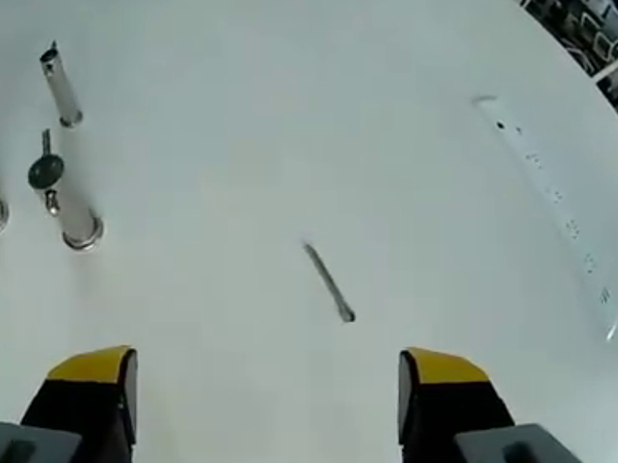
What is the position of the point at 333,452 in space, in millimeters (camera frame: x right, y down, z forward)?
(18, 119, 164)

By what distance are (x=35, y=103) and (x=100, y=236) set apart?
5.57 inches

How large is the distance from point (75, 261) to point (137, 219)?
0.148 ft

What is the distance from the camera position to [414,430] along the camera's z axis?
3.22 inches

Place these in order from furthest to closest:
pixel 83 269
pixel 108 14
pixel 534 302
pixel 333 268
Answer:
pixel 108 14 → pixel 534 302 → pixel 333 268 → pixel 83 269

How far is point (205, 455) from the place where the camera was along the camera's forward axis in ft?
0.483

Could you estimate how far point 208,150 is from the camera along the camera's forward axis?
0.736ft

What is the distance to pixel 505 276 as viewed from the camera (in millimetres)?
246

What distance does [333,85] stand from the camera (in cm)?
28.6

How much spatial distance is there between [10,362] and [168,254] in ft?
0.381

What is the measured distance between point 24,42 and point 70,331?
0.975 feet

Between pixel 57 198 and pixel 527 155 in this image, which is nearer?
pixel 57 198

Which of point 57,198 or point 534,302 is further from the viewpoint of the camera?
point 534,302

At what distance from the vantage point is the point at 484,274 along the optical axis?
0.240 meters

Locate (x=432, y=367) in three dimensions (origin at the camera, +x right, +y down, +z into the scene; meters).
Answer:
(0.039, 0.042, 0.099)

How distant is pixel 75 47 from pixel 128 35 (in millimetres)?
53

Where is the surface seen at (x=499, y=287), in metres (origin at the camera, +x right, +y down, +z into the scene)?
(0.146, 0.045, 0.239)

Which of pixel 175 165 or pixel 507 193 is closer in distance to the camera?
pixel 175 165

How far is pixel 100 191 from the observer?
0.625ft

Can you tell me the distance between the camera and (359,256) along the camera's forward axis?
21.9 cm

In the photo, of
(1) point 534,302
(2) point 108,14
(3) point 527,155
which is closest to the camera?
(1) point 534,302

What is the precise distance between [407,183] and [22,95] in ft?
1.049

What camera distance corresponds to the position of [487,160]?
29.9cm
